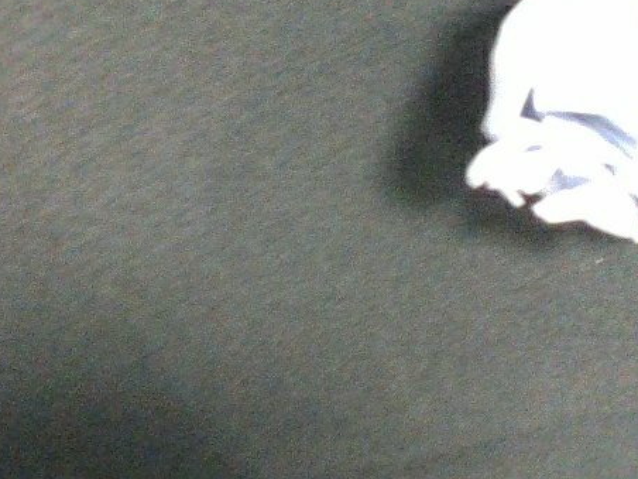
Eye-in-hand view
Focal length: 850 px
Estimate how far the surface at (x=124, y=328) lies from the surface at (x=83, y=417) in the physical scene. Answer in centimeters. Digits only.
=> 2.3
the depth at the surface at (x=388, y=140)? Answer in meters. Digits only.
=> 0.201
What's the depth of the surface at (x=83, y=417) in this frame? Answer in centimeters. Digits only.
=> 19.6
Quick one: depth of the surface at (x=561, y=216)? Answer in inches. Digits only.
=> 6.9
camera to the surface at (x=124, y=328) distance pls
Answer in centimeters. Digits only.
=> 19.7
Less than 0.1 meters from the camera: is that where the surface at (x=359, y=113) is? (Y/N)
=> N
